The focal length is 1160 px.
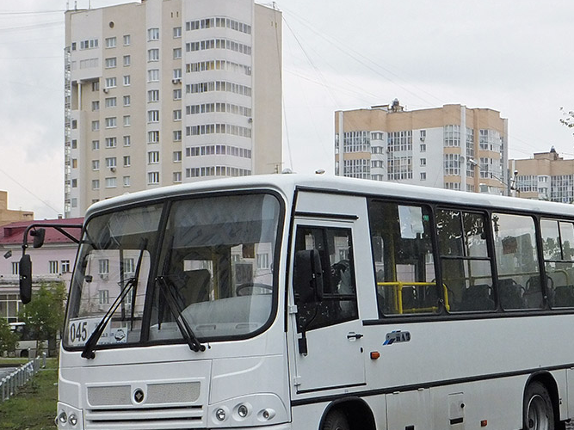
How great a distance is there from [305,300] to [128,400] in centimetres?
167

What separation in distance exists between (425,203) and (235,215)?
104 inches

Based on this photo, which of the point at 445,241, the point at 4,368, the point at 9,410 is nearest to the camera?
the point at 445,241

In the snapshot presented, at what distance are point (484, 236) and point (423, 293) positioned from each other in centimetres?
153

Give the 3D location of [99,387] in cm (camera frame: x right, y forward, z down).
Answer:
(-157, 976, 144)

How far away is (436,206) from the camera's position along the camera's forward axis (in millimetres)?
11837

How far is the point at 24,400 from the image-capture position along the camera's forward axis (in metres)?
27.3

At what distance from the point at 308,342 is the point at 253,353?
0.62 meters

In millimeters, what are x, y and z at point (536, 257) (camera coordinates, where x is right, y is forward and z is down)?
(2954, 13648, 504)

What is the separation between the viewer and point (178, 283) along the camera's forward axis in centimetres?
959

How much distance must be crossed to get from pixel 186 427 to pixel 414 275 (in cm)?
310

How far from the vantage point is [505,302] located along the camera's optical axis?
42.3 ft

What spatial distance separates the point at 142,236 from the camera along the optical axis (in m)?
10.0

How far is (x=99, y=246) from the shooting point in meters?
10.4

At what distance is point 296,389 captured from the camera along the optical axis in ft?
30.7

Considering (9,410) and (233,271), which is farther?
(9,410)

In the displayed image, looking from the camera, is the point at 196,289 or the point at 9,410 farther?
the point at 9,410

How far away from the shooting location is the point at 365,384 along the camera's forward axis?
10.3 m

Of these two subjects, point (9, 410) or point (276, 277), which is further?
point (9, 410)

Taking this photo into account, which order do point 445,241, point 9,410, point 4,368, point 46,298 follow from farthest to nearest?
point 46,298 → point 4,368 → point 9,410 → point 445,241

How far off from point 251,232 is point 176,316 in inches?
36.3

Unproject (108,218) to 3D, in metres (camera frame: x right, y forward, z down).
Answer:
(-1.59, 10.46, 0.04)

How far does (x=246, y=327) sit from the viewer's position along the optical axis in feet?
30.5
